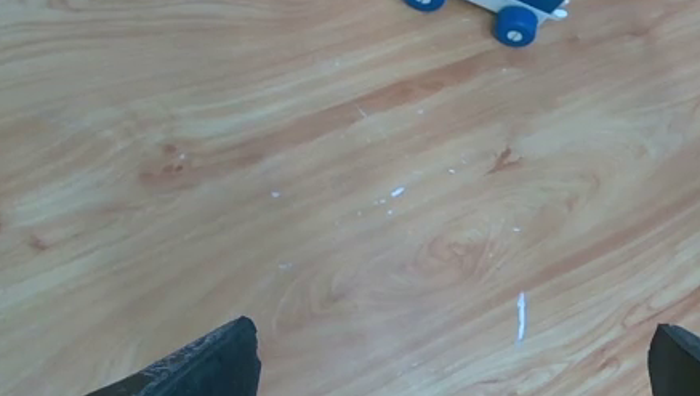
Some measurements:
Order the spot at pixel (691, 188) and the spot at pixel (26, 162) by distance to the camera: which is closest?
spot at pixel (26, 162)

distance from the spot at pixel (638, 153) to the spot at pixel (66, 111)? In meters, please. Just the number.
0.349

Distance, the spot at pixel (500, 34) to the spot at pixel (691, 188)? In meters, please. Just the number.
0.175

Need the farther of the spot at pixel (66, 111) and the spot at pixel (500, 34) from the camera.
spot at pixel (500, 34)

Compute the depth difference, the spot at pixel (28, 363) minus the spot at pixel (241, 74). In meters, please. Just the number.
-0.064

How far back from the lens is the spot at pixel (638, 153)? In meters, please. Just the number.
0.459

